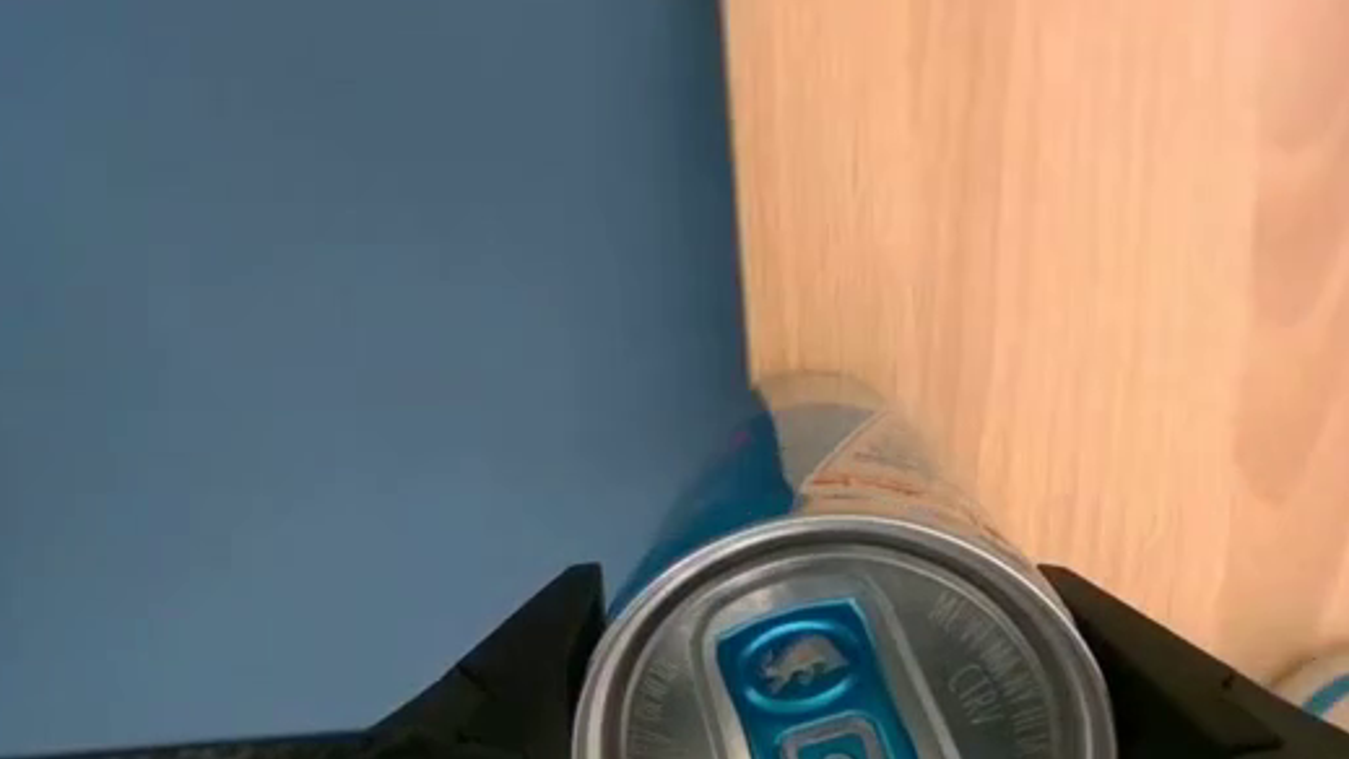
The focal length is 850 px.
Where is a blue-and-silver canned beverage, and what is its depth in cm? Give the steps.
Pixel: (848, 747)
Edge pixels: (596, 653), (1087, 653)
Size in pixels = 1087 - 596 = 491 px
Real size ≈ 4.6 cm
Depth = focal length × real size / size in pixels = 850 × 4.6 / 491 = 8.0 cm
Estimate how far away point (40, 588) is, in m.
0.233
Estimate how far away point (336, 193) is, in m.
0.216
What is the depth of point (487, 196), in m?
0.220
